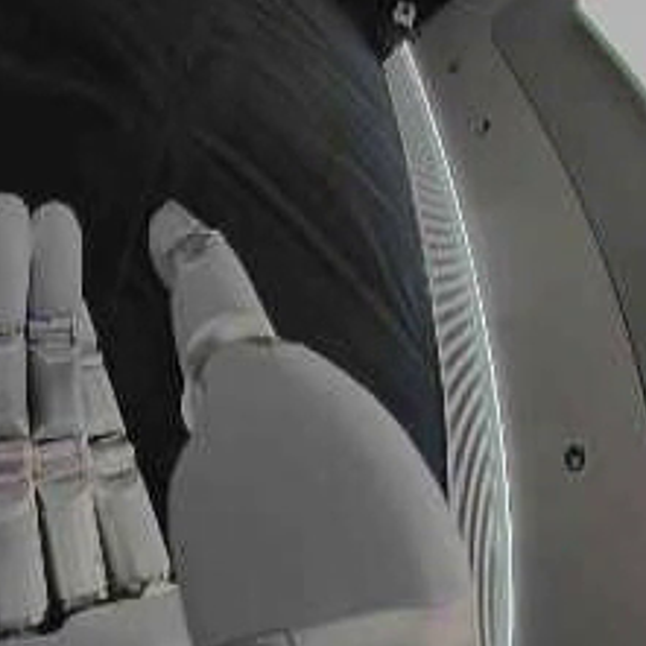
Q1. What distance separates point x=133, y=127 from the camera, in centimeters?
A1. 71.9 cm

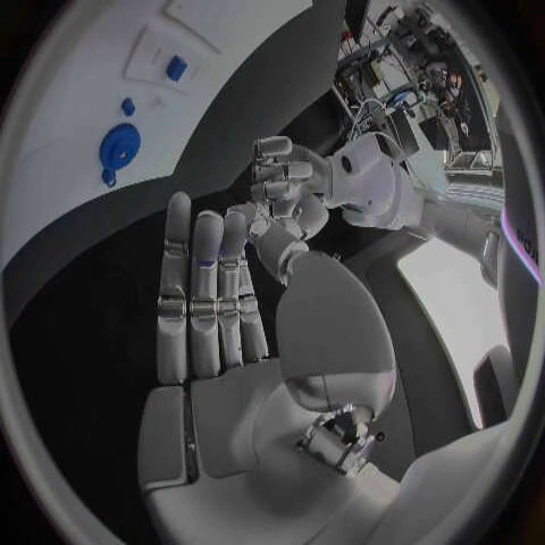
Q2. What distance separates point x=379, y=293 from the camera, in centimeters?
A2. 197.6 cm

